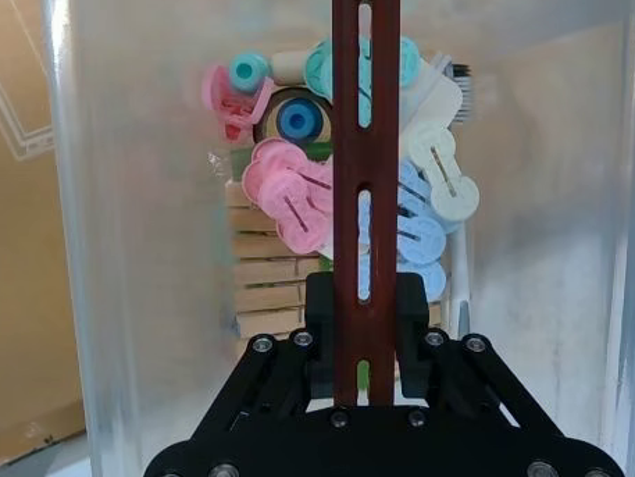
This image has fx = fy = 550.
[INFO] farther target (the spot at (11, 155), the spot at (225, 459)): the spot at (11, 155)
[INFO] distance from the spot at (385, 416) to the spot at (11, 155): 39.5 centimetres
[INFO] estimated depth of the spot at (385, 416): 12.2 centimetres
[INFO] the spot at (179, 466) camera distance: 11.2 centimetres
